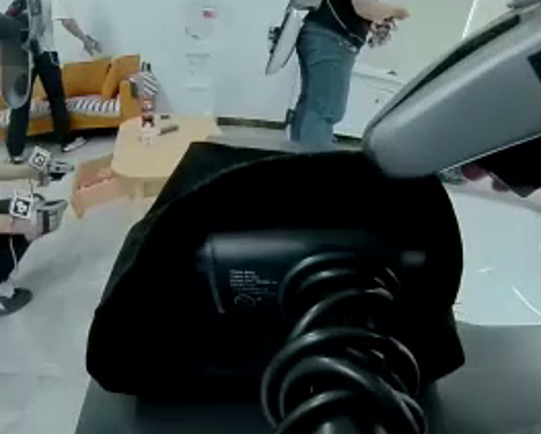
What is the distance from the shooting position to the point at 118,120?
282.4cm

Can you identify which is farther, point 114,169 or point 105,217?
point 105,217

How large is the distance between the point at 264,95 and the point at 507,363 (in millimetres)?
3567

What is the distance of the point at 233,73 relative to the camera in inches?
130.05

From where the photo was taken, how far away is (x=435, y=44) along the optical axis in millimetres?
3191

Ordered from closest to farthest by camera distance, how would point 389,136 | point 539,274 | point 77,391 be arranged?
point 389,136 → point 539,274 → point 77,391

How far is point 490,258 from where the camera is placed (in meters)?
0.409

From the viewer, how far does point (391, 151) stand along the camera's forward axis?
111 mm

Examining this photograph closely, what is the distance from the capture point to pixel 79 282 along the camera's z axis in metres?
1.313

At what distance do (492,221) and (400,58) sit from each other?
11.569 feet

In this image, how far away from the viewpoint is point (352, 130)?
3.166 m

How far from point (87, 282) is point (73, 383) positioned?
1.670ft

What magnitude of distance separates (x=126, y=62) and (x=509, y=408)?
3566 millimetres

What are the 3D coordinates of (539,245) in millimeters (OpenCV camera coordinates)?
(450, 21, 408)

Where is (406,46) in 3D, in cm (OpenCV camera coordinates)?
(137.7, -197.5, 322.1)

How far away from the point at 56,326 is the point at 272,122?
9.773 feet

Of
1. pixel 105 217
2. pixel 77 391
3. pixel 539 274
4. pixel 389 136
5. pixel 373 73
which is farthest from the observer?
pixel 373 73

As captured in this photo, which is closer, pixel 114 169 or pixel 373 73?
pixel 114 169

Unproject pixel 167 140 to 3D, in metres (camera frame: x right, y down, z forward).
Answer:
(-0.479, -0.362, 1.518)

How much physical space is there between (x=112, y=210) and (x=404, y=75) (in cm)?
325.5

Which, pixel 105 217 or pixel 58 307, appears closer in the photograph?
pixel 58 307

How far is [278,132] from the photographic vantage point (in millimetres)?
3447

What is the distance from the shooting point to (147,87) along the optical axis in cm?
303.6
